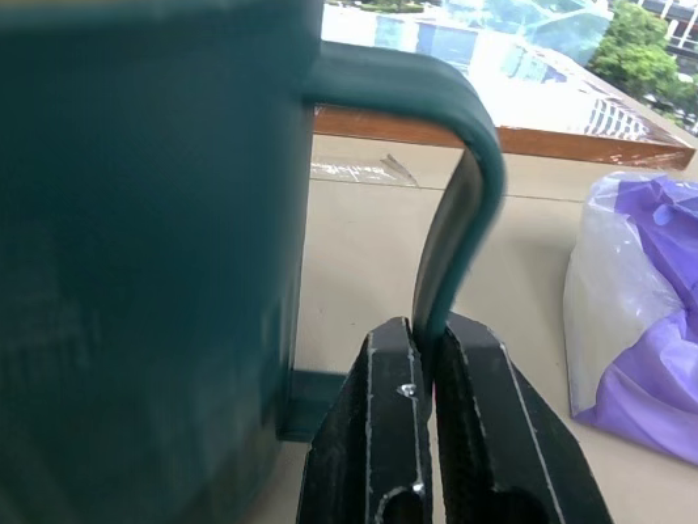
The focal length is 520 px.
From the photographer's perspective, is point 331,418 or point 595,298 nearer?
point 331,418

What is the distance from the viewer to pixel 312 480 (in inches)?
2.43

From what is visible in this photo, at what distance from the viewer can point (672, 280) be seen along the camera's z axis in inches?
5.43

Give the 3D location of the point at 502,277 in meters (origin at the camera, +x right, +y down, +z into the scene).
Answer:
(0.059, 0.006, 0.196)

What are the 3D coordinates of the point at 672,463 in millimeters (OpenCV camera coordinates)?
(87, 54, 135)

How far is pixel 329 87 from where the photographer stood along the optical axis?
6.4 cm

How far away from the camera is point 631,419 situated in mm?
132

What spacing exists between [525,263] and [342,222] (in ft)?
0.249

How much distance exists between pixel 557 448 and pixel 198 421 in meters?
0.048

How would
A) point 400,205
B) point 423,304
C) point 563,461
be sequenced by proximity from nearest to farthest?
point 563,461 < point 423,304 < point 400,205

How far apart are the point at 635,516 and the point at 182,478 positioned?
106mm

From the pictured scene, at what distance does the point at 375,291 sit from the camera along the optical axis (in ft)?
0.573

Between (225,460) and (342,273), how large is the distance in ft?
0.336

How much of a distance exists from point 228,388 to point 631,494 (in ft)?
0.354

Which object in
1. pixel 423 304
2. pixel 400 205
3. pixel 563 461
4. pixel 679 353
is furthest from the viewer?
pixel 400 205

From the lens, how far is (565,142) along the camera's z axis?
320 millimetres

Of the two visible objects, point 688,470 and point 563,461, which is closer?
point 563,461

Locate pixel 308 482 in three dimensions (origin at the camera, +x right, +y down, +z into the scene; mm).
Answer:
(-5, 27, 62)

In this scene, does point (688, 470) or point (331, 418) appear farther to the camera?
point (688, 470)

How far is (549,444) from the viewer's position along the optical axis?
63mm

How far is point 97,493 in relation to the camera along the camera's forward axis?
71 mm

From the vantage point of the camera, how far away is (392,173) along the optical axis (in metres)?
0.254
